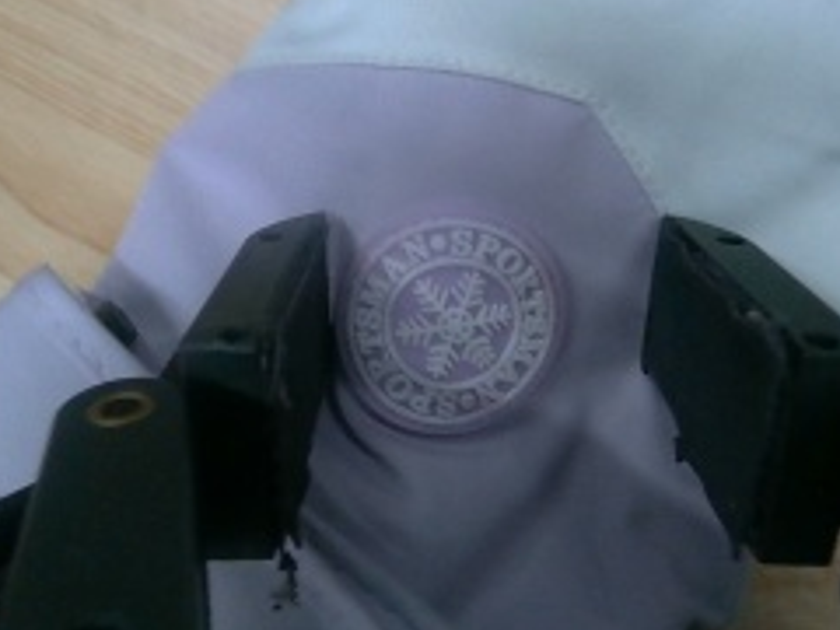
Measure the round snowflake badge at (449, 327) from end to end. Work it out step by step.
True span ≈ 2.6 cm
Edges: (449, 218), (449, 432)
Span in the image = 432 - 218 = 214 px
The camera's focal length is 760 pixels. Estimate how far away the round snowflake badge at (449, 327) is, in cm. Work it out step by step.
Distance from the camera = focal length · true span / span in the image = 760 · 2.6 / 214 = 9.2 cm
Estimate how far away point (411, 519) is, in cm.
8.6
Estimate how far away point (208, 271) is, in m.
0.099
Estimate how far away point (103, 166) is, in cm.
14.4
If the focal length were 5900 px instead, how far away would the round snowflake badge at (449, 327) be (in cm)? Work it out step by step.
Distance from the camera = focal length · true span / span in the image = 5900 · 2.6 / 214 = 71.7 cm
